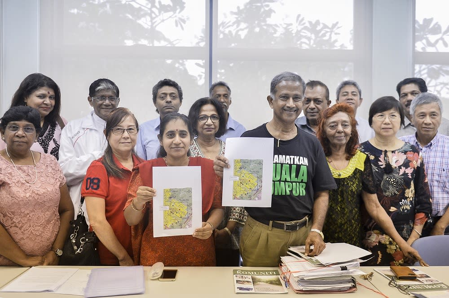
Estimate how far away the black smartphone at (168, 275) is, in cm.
198.6
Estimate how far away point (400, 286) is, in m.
1.85
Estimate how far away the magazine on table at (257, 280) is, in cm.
190.9
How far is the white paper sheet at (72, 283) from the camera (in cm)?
185.4
